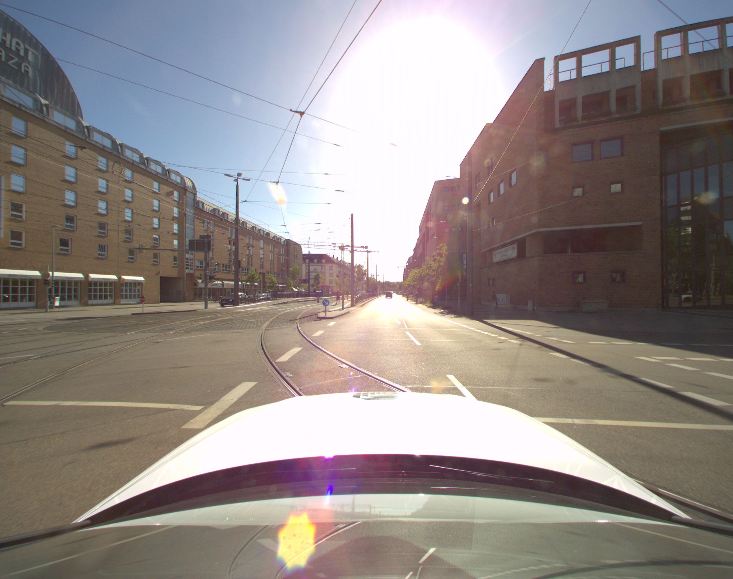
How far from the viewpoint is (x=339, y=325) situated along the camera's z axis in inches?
536

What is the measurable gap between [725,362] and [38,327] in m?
26.4

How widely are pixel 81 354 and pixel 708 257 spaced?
34.7 m

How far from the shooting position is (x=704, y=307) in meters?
18.5

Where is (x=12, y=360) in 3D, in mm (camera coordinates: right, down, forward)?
(-8916, 1778, 6807)

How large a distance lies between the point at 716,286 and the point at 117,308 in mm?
59831

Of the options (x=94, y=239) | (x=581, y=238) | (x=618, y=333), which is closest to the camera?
(x=618, y=333)

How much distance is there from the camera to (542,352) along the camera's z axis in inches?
285

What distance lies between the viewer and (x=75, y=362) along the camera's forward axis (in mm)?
6559

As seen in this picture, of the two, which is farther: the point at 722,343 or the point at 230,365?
the point at 722,343

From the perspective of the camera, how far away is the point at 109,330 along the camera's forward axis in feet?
41.2

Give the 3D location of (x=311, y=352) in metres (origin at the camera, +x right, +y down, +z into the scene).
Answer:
(-1.63, 1.71, 7.40)

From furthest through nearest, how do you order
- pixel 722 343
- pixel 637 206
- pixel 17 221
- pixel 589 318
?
pixel 17 221 > pixel 637 206 > pixel 589 318 > pixel 722 343

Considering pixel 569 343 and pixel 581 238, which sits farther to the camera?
pixel 581 238

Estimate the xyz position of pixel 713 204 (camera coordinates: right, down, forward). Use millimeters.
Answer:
(22715, -5454, 18252)

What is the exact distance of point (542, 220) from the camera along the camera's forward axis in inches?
862

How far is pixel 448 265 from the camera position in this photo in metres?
27.9

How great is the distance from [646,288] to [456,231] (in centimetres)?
3010

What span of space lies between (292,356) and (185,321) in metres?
13.1

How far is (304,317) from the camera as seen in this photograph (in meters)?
18.2

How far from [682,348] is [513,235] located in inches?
782

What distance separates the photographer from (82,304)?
1287 inches

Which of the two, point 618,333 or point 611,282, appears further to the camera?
point 611,282
